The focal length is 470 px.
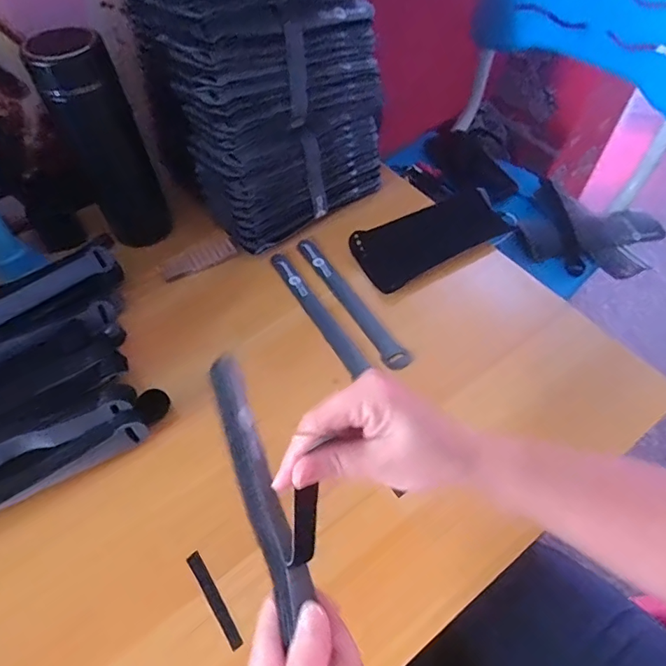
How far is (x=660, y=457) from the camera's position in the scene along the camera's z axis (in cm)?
100.8

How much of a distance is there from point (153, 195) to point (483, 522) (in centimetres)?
48.1

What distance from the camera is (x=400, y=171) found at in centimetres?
77.3

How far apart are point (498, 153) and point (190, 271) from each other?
3.219 ft

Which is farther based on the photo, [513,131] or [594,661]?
[513,131]

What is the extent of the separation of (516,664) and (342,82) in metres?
0.59

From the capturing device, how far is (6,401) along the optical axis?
0.42 metres

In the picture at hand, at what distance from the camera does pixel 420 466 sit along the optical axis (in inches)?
10.67

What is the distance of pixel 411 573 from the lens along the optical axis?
36.3 centimetres

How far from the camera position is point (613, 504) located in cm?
31.3

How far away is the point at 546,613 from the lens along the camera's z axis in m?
0.41

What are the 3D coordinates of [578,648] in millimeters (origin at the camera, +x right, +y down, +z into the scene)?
(204, 262, 393)

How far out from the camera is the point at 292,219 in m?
0.55

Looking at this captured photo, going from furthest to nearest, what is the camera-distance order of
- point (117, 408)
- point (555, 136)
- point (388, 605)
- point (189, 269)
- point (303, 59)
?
point (555, 136) > point (189, 269) > point (303, 59) > point (117, 408) > point (388, 605)

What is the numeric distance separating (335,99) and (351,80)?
0.03 metres

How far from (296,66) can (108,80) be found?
189mm

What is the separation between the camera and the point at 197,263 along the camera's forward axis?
541 mm

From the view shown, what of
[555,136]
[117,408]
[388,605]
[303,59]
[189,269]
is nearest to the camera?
[388,605]

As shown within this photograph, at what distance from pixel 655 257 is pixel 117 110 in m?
1.36

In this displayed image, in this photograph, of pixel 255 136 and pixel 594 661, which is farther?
pixel 255 136

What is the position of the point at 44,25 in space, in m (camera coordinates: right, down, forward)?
(-0.311, -0.332, 0.511)

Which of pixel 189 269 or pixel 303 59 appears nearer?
pixel 303 59

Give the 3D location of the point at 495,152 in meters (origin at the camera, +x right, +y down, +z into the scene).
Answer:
(0.419, -0.466, 1.220)
